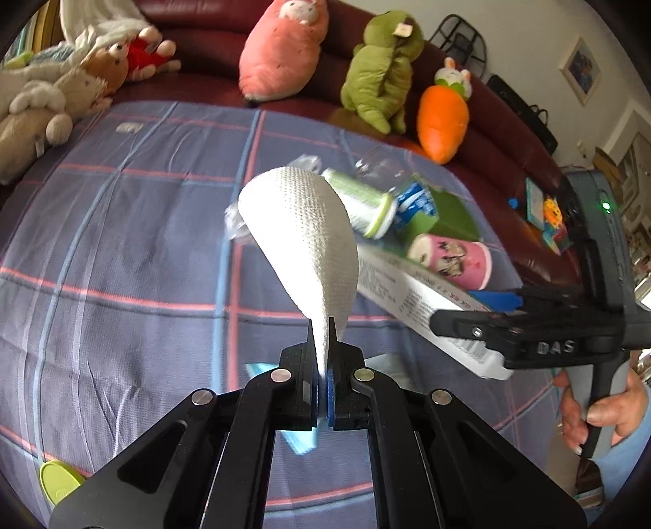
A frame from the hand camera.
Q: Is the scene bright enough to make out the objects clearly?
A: Yes, it's well lit
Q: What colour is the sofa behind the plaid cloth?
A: The sofa is dark red.
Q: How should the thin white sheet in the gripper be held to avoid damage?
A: Gently, so it doesn't tear
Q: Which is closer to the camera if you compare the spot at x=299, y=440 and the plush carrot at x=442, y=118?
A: The spot at x=299, y=440
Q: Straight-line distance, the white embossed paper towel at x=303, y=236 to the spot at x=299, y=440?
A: About 5.6 in
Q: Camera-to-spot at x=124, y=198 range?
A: About 8.1 in
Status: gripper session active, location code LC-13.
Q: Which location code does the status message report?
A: The status message reports location code LC-13.
